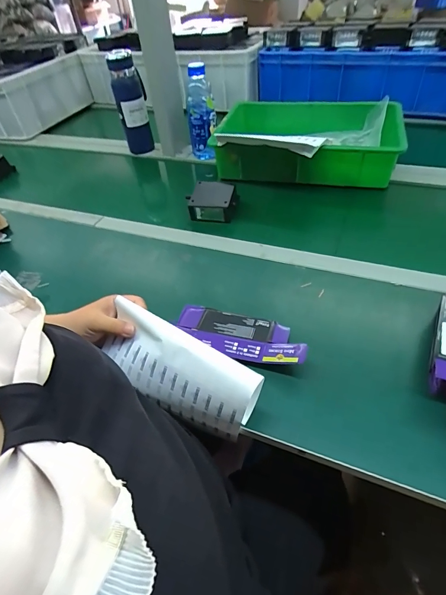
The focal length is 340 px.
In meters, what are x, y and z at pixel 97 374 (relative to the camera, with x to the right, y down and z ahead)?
(-0.108, 0.066, 0.294)

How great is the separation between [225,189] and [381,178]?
33.2 centimetres

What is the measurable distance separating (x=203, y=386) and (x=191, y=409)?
42 mm

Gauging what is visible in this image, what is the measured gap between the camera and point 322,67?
3.317ft

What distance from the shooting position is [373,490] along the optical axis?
570mm

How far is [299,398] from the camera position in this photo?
42.3 cm

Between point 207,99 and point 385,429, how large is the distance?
799mm

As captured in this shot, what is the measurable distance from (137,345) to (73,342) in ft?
0.41

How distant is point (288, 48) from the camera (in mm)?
1011

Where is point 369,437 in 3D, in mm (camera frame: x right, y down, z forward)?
(164, 156, 381)

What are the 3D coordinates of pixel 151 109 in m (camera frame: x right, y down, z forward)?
(-0.200, -0.521, 0.948)

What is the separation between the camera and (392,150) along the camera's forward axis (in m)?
0.67

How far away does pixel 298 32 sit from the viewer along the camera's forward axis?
3.342 ft

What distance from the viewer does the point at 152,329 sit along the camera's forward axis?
0.41 meters

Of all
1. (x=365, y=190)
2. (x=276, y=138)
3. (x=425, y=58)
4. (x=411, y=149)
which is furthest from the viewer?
(x=411, y=149)

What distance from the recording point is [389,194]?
74.9cm

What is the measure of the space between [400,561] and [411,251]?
1.912 feet

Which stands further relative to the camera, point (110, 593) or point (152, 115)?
point (152, 115)

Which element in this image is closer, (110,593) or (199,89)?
(110,593)

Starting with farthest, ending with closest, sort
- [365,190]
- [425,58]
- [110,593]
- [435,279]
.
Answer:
[425,58] → [365,190] → [435,279] → [110,593]

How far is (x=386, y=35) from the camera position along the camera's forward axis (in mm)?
954

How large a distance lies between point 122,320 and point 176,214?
729 mm

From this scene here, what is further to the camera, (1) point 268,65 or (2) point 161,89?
(1) point 268,65
